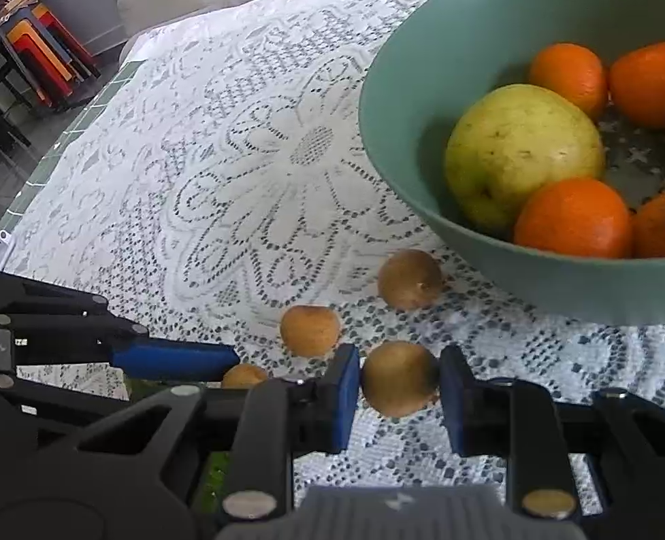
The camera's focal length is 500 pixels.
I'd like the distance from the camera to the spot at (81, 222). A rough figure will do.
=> approximately 18 in
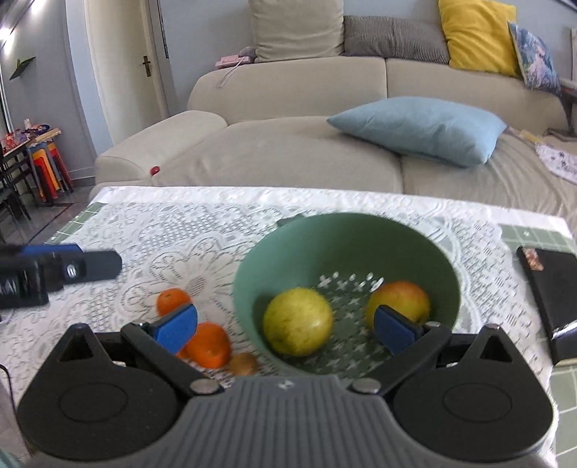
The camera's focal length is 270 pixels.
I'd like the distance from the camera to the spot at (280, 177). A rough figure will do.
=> approximately 24 in
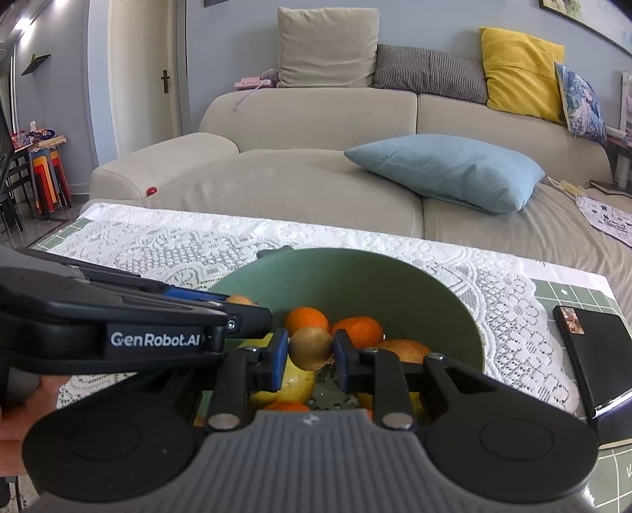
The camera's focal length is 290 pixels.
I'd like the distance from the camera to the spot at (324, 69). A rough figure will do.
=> approximately 42 in
